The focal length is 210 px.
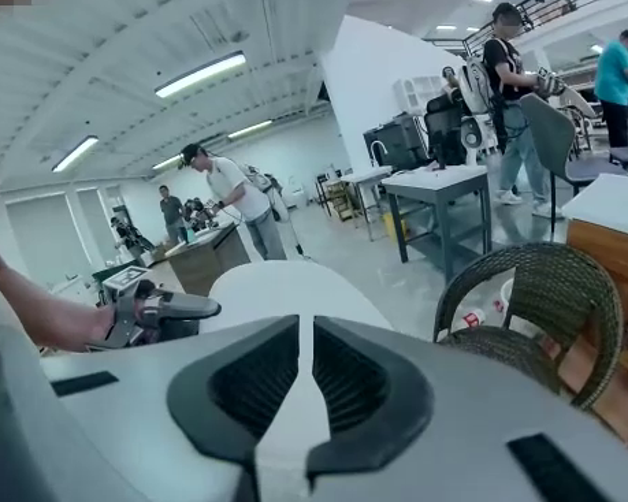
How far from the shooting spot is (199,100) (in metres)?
2.81

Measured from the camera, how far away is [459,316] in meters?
1.10

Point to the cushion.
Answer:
(271,290)

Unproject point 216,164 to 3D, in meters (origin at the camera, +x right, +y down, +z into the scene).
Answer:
(-0.898, -0.770, 1.676)

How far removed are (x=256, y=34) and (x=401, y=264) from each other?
315.7 centimetres

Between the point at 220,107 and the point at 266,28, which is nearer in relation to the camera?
the point at 266,28

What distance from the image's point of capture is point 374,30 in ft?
8.59

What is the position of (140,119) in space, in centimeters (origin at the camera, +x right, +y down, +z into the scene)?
(-307.2, -217.1, 248.9)

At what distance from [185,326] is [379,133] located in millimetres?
3061

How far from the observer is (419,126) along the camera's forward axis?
2.29 meters

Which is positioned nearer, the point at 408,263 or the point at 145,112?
the point at 408,263

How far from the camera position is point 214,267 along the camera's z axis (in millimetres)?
1721

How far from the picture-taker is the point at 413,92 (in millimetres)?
3022

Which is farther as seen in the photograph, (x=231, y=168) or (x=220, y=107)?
(x=220, y=107)

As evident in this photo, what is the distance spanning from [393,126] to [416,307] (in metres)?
2.28

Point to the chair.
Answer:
(547, 296)

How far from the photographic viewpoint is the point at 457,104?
1.65 meters

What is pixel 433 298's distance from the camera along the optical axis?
1.32m

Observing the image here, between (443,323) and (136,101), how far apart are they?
410.6 centimetres
